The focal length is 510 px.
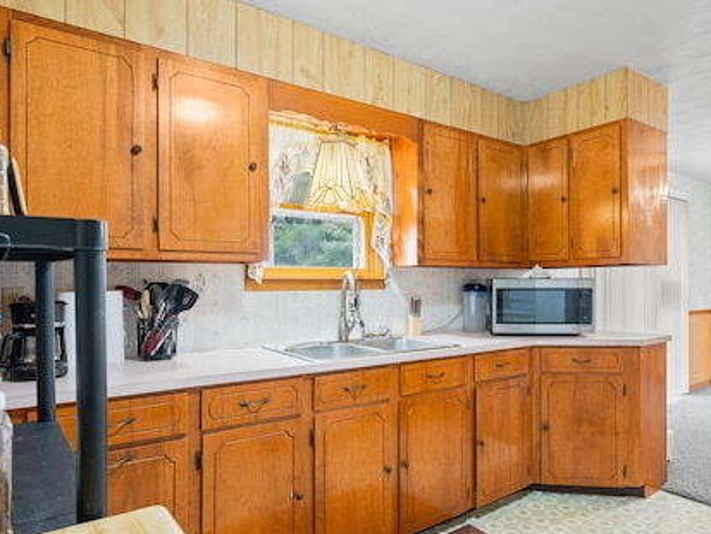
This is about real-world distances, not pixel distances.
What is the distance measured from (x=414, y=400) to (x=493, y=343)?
0.60 meters

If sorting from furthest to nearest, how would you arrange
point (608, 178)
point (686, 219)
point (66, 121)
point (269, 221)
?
1. point (686, 219)
2. point (608, 178)
3. point (269, 221)
4. point (66, 121)

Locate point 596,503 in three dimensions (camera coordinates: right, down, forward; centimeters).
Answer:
(134, 132, 263)

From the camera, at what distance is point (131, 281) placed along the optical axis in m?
2.33

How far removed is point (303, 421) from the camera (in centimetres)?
206

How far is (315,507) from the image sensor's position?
208cm

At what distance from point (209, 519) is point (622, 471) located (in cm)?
218

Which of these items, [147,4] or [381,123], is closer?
[147,4]

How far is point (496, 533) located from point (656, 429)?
1.20m

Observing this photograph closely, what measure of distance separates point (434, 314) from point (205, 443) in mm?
1814

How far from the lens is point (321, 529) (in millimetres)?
2084

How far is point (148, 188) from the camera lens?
6.86 feet

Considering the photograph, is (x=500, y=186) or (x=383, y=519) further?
(x=500, y=186)

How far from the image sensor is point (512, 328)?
295cm

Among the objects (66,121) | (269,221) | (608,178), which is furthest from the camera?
(608,178)

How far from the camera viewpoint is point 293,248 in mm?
2829

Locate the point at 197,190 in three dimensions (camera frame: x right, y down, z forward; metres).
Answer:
(-0.63, -0.31, 2.19)

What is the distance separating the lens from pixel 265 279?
8.79 feet

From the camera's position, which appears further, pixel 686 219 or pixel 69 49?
pixel 686 219

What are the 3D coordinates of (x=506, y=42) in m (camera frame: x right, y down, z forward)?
(0.79, -1.15, 2.57)

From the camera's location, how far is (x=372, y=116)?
8.96 ft

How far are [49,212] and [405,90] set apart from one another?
182cm

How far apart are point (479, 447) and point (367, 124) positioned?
5.93 ft
